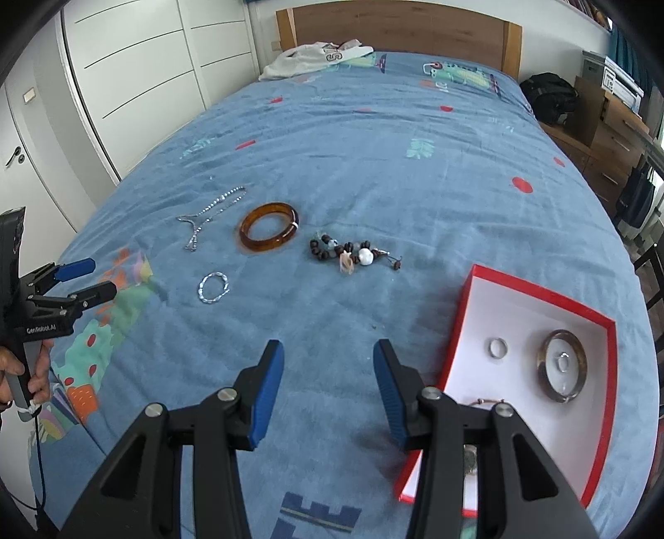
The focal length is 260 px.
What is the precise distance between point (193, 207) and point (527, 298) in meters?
0.466

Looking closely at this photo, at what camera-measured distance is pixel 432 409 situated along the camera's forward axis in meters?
0.068

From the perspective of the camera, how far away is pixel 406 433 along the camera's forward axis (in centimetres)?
6.4

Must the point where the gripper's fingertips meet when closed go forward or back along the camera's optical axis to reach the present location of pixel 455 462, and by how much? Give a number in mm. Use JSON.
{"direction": "back", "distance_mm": 84}

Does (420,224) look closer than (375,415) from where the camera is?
No

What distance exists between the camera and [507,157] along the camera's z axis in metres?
0.388

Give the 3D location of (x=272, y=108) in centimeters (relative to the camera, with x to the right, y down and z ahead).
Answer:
(-16.4, -50.2, 61.2)

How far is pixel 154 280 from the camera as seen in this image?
28.5 centimetres

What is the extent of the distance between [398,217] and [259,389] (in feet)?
0.872

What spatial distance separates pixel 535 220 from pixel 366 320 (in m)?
0.305

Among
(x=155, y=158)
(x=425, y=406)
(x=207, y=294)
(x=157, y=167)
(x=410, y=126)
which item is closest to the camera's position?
(x=425, y=406)

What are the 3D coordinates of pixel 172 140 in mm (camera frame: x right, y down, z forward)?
(-510, -456, 629)

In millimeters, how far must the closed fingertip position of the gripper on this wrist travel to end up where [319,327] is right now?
96

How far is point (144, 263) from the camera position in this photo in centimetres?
30.6

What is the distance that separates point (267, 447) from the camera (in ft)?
0.560

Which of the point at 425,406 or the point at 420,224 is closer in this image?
the point at 425,406

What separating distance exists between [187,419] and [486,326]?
0.243m

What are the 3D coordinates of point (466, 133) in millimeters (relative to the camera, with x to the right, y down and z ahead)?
(311, -331, 445)

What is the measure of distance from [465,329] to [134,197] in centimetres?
65.3

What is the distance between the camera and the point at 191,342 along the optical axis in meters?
0.235

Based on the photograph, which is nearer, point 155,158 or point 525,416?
point 525,416

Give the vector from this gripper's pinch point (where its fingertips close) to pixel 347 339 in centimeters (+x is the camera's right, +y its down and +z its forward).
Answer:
(1.5, 1.5, 8.5)

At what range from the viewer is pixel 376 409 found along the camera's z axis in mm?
178

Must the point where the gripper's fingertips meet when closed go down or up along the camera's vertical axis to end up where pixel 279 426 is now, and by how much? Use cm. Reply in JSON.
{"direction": "down", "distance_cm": 8.3}

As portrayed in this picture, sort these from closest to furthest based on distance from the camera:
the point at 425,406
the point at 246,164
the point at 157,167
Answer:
1. the point at 425,406
2. the point at 246,164
3. the point at 157,167

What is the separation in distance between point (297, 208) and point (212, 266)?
0.425 ft

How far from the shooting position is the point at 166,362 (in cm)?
22.5
